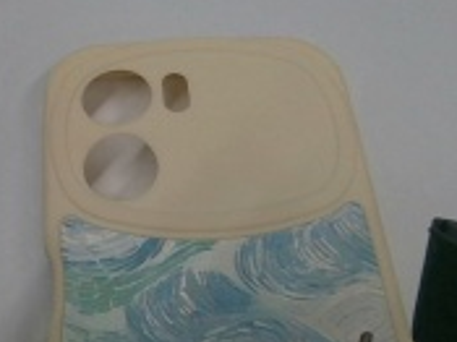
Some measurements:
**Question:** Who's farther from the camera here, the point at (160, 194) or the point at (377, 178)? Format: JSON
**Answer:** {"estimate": "point at (377, 178)"}

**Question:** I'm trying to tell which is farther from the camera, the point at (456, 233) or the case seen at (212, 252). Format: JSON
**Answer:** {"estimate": "case seen at (212, 252)"}

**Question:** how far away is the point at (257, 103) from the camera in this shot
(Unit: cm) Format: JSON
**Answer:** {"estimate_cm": 15.5}

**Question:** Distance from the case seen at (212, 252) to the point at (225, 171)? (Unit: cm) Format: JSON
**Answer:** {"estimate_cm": 2.2}

